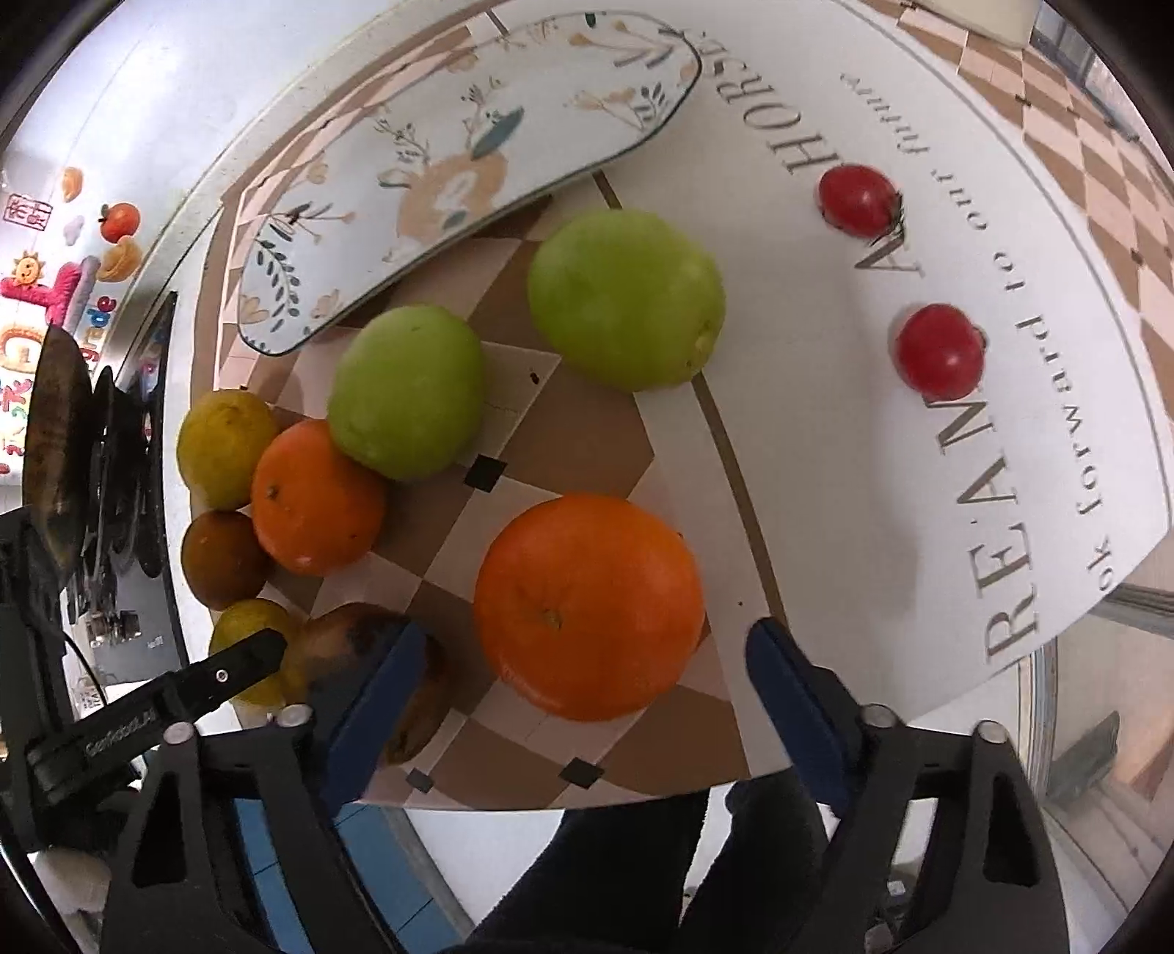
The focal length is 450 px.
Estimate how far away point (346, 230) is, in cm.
19.5
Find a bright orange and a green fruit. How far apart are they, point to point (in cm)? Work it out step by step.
Bright orange: at (589, 605), depth ≈ 10.9 cm
Green fruit: at (406, 391), depth ≈ 12.6 cm
Difference across the image ≈ 8.0 cm
Depth difference = 12.6 - 10.9 = 1.7 cm
Distance = sqrt(difference across the image^2 + depth difference^2) = sqrt(8.0^2 + 1.7^2) = 8.2 cm
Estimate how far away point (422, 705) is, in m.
0.14
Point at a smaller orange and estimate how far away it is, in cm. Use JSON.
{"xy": [318, 497], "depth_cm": 14.2}
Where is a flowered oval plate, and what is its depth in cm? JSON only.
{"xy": [470, 169], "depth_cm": 17.0}
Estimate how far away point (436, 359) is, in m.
0.13
